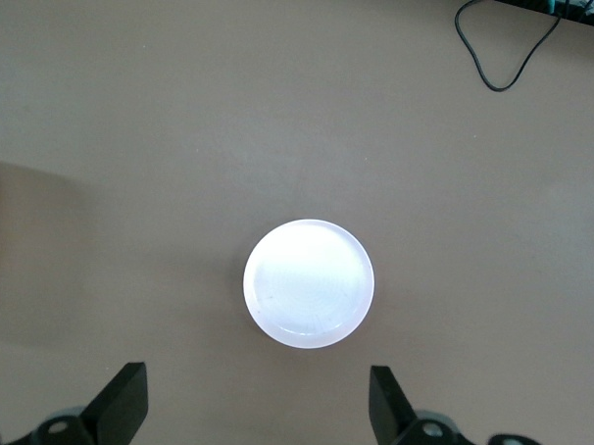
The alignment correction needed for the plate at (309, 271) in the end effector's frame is 5 centimetres to the right and 3 centimetres down.
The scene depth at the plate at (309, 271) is 54 centimetres.
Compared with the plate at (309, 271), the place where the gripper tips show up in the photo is lower.
